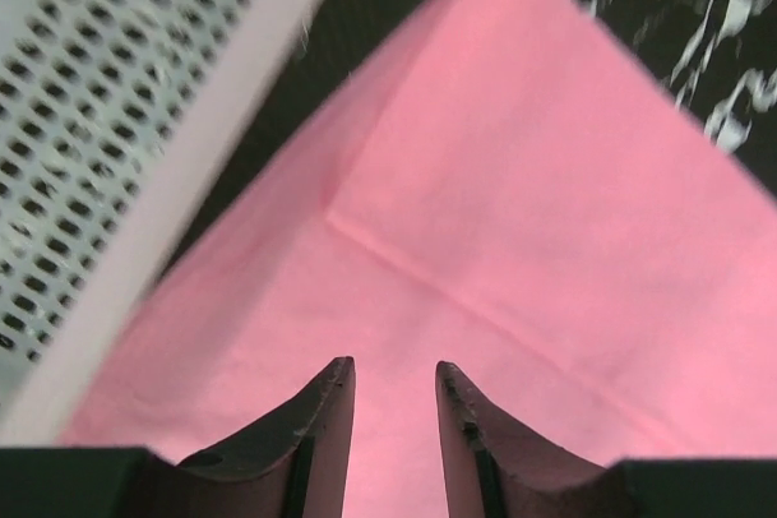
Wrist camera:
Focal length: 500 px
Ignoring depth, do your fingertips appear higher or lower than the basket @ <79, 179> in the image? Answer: lower
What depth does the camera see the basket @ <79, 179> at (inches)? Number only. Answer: 8.2
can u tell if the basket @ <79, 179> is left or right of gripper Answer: left
